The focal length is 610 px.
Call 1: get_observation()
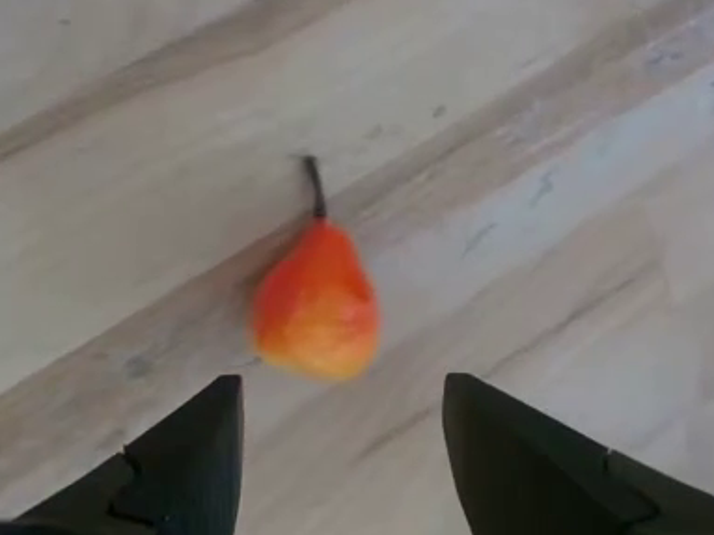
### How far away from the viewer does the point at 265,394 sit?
15.4 cm

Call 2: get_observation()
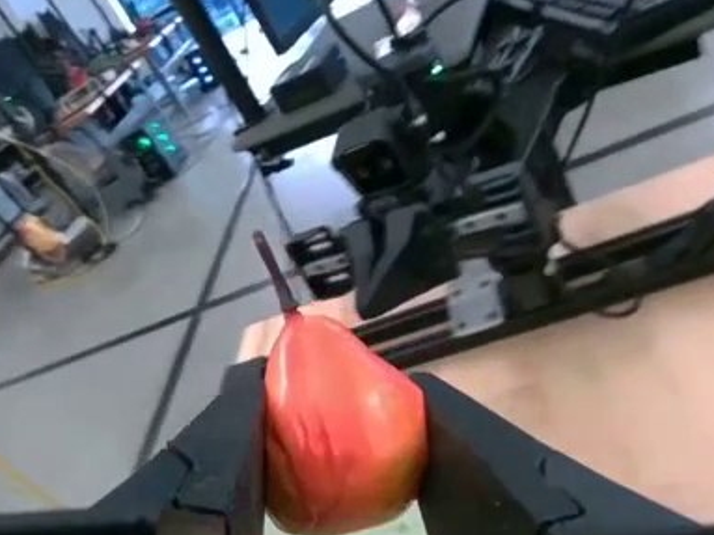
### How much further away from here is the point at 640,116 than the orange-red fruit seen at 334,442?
246.1 cm

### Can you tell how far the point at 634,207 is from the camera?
68.3 cm

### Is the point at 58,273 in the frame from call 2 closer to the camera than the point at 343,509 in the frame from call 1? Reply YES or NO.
NO

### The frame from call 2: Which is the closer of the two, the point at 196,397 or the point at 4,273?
The point at 196,397

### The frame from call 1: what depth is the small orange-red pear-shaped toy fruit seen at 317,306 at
12.5 cm

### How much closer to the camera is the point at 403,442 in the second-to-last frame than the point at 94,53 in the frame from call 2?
519.8 cm

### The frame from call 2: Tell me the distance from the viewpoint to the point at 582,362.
56.2 cm

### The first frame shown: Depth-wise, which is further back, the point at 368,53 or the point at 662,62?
The point at 662,62

